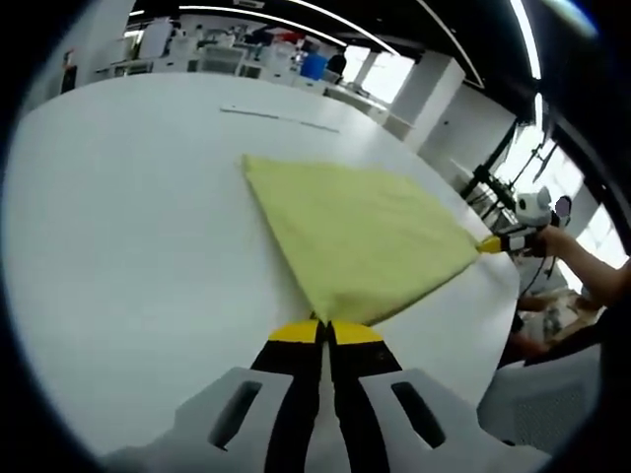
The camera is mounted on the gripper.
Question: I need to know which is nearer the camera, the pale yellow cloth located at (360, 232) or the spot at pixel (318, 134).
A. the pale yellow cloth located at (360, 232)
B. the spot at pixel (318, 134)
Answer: A

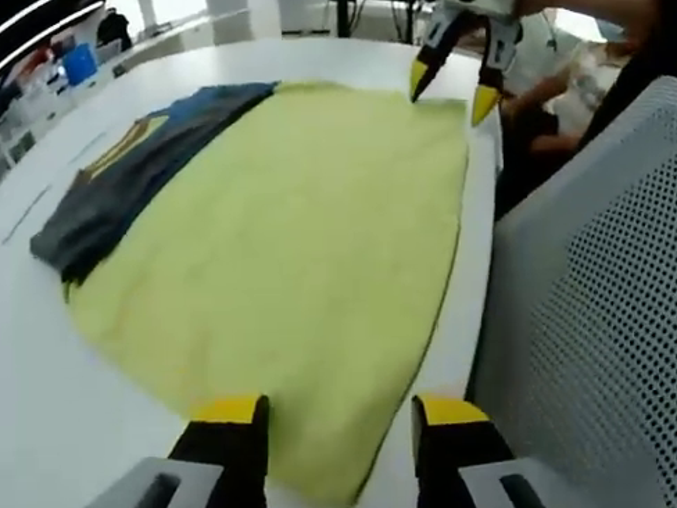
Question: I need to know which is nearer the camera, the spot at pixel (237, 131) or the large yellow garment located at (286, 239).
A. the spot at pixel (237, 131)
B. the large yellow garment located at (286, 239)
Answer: B

